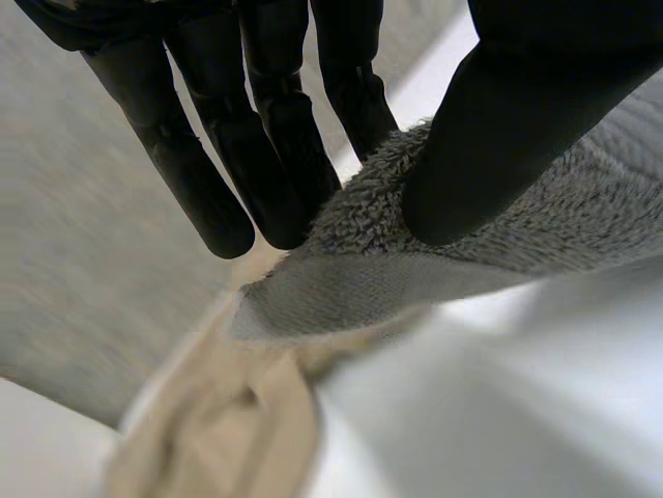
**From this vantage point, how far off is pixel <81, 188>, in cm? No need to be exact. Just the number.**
51

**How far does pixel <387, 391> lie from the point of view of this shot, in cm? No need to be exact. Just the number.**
25

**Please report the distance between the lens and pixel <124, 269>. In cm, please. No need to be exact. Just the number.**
56

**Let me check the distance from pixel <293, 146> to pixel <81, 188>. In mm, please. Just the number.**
491

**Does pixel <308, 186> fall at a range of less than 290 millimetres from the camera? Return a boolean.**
true

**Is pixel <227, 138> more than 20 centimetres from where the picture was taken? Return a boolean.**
false

